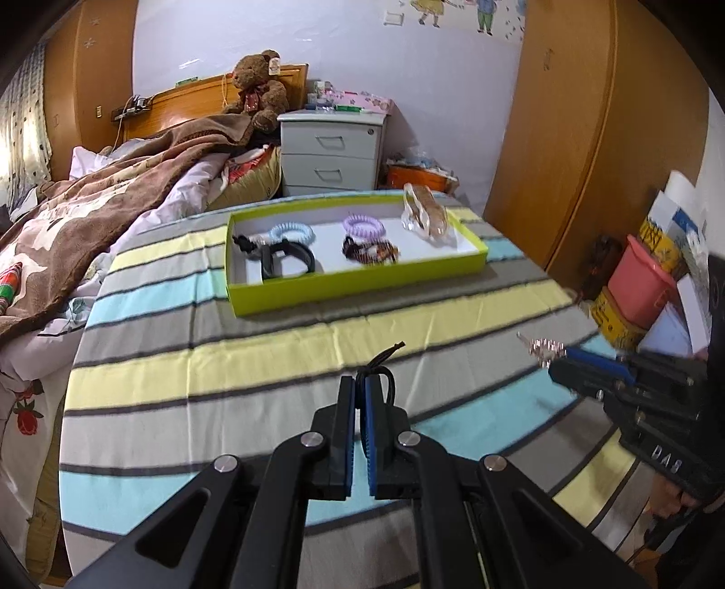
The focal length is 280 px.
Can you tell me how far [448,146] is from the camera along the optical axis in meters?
1.23

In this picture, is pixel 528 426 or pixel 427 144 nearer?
pixel 528 426

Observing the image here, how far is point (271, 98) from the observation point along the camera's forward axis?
871 millimetres

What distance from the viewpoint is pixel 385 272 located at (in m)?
0.25

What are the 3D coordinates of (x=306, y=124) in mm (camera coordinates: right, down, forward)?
(-196, -703, 862)

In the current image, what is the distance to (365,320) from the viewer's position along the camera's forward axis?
0.796ft

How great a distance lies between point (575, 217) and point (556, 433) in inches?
29.35

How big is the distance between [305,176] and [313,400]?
3.437 ft

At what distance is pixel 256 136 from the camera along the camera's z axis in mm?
951

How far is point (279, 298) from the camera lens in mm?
233

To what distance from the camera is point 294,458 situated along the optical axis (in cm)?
6.7

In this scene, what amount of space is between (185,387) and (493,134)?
1616 mm

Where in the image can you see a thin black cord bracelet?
(374, 369)

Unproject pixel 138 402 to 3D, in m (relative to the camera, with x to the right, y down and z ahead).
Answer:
(-0.171, 0.070, 0.159)

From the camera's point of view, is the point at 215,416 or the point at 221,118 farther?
the point at 221,118

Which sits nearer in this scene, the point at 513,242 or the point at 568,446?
the point at 568,446

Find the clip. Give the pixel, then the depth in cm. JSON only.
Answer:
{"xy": [546, 349], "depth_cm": 14.7}

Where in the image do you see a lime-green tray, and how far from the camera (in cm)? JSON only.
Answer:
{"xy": [363, 283], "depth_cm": 25.6}

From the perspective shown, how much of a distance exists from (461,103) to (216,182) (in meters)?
1.22

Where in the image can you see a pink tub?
(635, 281)

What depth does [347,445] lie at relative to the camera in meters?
0.08
